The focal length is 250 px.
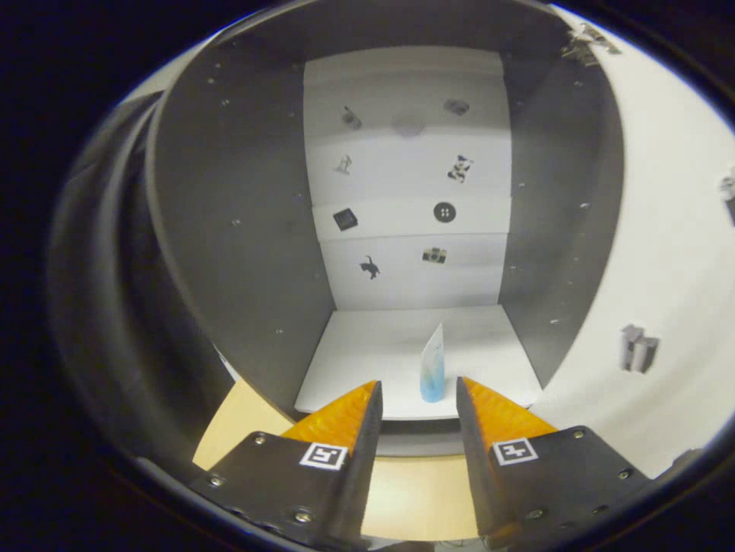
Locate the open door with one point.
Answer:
(674, 253)

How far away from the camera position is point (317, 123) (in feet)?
1.212

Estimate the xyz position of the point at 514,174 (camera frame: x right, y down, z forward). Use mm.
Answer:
(239, -206, 343)

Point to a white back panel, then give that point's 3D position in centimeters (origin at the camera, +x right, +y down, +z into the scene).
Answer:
(406, 176), at (5.9, -19.5, 39.6)

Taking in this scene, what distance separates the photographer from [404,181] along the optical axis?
1.316 feet

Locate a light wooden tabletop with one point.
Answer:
[414, 495]

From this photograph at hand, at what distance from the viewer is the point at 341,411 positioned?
0.344 ft

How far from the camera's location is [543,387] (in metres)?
0.238

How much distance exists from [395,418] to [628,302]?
29.3cm

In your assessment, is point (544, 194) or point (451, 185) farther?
point (451, 185)

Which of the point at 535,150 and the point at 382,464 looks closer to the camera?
the point at 535,150

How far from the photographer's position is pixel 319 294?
0.461 m

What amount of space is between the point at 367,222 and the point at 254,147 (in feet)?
0.837

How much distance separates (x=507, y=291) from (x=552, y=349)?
0.197m

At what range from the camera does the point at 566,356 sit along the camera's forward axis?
0.632ft

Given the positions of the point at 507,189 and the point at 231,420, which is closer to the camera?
the point at 507,189

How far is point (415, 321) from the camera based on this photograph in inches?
17.57

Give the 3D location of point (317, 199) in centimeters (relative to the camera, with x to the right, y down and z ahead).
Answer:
(-9.7, -15.9, 43.9)

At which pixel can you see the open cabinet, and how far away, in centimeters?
(231,230), 23.3 centimeters

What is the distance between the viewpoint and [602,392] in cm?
11.6

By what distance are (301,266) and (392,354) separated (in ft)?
0.708
